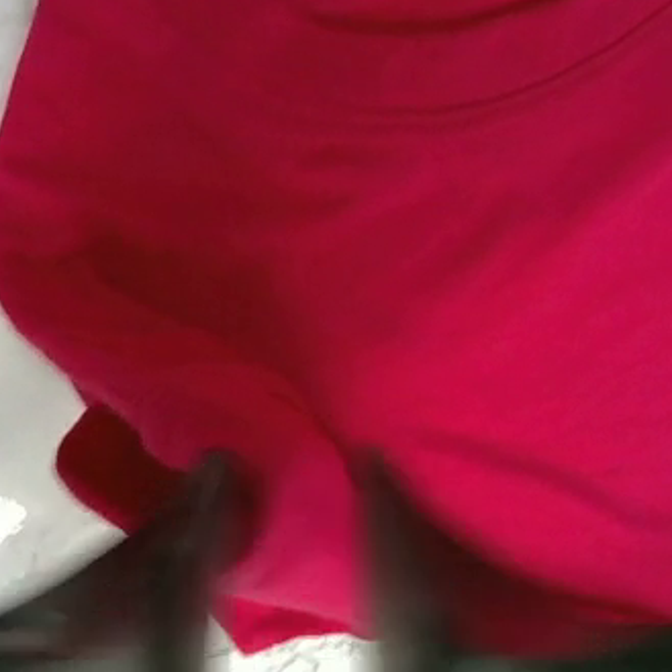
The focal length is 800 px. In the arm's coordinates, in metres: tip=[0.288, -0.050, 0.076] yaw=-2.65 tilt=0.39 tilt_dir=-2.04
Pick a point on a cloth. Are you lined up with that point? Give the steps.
Cloth: pixel (515, 186)
Spot straight below the gripper: (205, 287)
Error right in the image ≈ 0.085 m
Error up in the image ≈ 0.015 m
Image right, in the arm's axes = (cos(yaw), sin(yaw)) = (cos(-2.65), sin(-2.65)) = (-0.882, -0.472)
Image up, in the arm's axes = (-sin(yaw), cos(yaw)) = (0.472, -0.882)
Move = error right × image right + error up × image up = 0.085 × (-0.882, -0.472) + 0.015 × (0.472, -0.882) = (-0.068, -0.053) m
Goal = tip + move = (0.288, -0.050) + (-0.068, -0.053) = (0.220, -0.103) m
Distance to move = √((-0.068)² + (-0.053)²) = 0.086 m
Lined up (within 0.02 m)? 0.086 ≥ 0.02, so no
